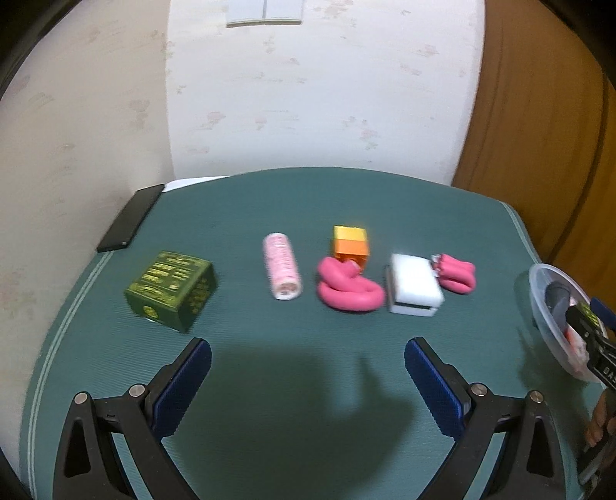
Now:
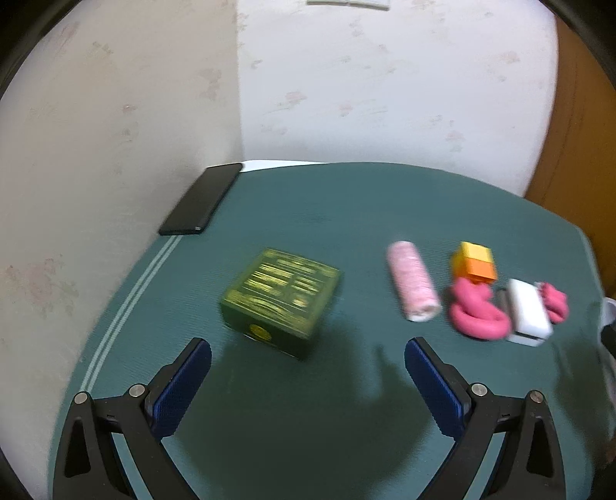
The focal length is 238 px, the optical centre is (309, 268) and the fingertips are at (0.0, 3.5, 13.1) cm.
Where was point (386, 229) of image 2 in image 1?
[269, 226]
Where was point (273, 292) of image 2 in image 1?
[158, 281]
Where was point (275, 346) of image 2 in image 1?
[162, 323]
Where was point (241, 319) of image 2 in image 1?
[138, 303]
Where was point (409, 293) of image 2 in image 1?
[272, 275]
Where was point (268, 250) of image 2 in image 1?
[163, 252]
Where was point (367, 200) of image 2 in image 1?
[258, 204]
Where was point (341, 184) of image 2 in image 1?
[238, 192]
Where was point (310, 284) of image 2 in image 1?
[184, 273]
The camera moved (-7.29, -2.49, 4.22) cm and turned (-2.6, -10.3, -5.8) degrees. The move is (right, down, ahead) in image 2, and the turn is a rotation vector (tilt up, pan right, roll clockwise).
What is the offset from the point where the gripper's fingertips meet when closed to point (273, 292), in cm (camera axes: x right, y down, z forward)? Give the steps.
Same point in image 1: (158, 281)
Lens distortion: too large to triangulate
Depth by eye ≈ 15.3 cm
Right of the camera = (x − centre x) × depth ÷ focal length = (273 − 309) × 15.3 ÷ 238 = -2.3 cm
Down from the camera = (y − centre y) × depth ÷ focal length = (292 − 268) × 15.3 ÷ 238 = 1.5 cm
From the fingertips = (right, down, depth) − fingertips = (-2.3, 1.5, 15.3) − (0.0, 3.5, 13.1) = (-2.3, -2.0, 2.2) cm
Between the fingers? no
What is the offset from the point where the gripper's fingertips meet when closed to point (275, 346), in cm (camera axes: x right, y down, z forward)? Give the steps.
Same point in image 1: (162, 323)
Lens distortion: too large to triangulate
Depth by eye ≈ 15.4 cm
Right of the camera ≈ -2.3 cm
Down from the camera ≈ 5.3 cm
From the fingertips = (right, down, depth) − fingertips = (-2.3, 5.3, 15.4) − (0.0, 3.5, 13.1) = (-2.3, 1.8, 2.3) cm
Between the fingers? no
